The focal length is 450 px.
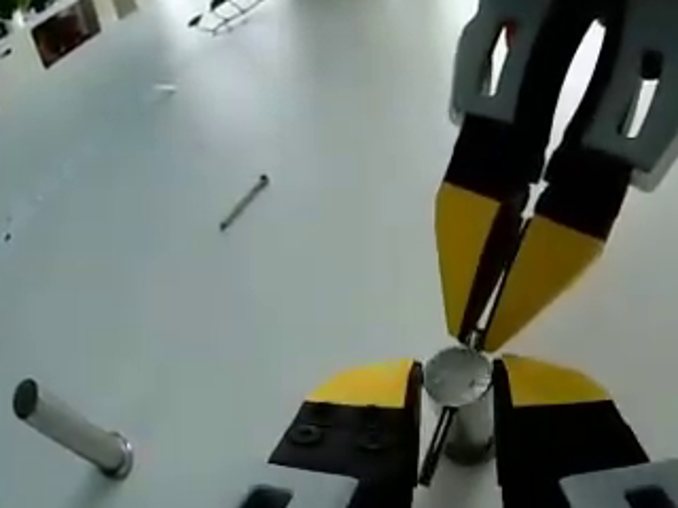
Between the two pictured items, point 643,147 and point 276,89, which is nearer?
point 643,147

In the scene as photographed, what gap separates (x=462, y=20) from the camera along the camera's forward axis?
441 millimetres

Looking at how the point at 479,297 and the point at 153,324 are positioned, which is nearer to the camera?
the point at 479,297

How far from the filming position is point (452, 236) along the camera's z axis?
0.131m

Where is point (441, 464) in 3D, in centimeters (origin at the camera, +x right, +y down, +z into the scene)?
(3.6, 8.7, 16.5)

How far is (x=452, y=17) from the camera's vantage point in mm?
450

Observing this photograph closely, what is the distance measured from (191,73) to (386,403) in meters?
0.517

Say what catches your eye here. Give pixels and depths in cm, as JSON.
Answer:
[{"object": "upright metal pin", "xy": [460, 388], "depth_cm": 12.6}]

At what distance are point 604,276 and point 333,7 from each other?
0.526m

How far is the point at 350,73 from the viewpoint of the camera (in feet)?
1.317

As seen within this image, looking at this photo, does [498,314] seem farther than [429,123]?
No

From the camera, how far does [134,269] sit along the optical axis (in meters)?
0.287

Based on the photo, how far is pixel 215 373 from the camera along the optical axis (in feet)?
0.725

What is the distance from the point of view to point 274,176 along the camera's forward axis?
0.317 metres

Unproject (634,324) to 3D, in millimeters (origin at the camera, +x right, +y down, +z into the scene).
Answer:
(132, 39, 174)

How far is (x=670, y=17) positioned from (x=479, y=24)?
61mm

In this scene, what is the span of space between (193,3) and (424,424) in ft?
2.999

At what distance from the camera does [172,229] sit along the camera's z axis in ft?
1.001
